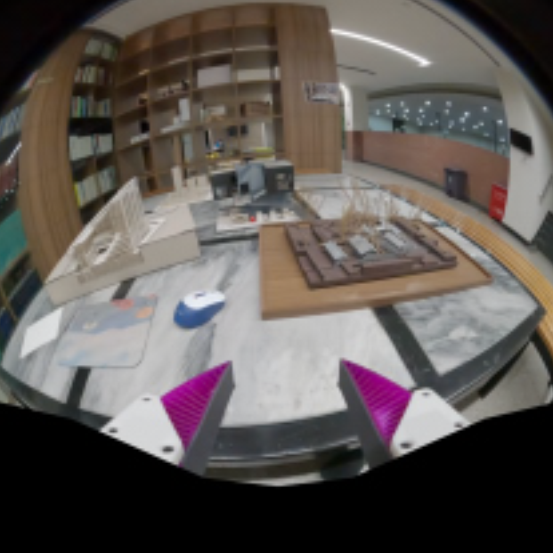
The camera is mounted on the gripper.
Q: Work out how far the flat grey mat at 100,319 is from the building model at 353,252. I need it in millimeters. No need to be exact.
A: 627 mm
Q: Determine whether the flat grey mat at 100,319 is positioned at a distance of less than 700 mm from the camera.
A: Yes
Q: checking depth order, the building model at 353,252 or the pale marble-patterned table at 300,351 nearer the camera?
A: The pale marble-patterned table
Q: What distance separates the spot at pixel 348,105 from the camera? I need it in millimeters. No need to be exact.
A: 5413 mm
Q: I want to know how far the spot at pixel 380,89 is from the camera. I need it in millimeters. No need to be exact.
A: 4662 mm
